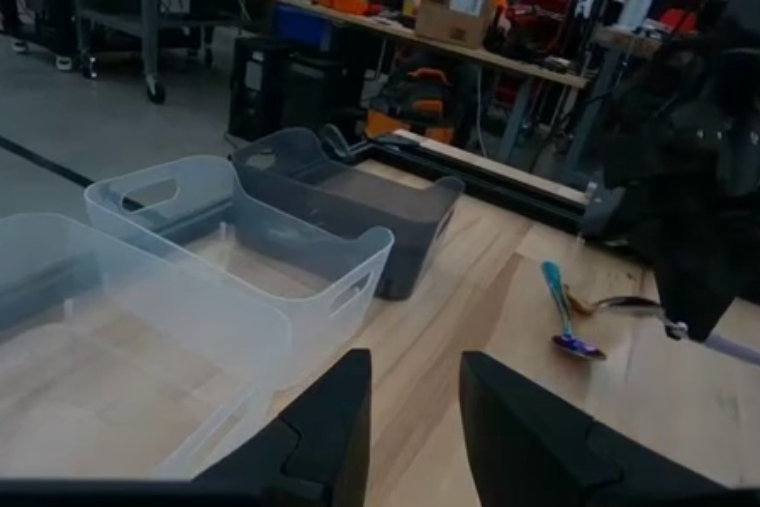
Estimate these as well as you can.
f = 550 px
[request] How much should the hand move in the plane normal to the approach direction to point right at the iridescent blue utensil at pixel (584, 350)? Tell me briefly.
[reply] It's 16.7 cm right and 15.3 cm down.
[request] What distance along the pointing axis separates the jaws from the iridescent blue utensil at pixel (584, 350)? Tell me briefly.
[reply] Approx. 31.8 cm.
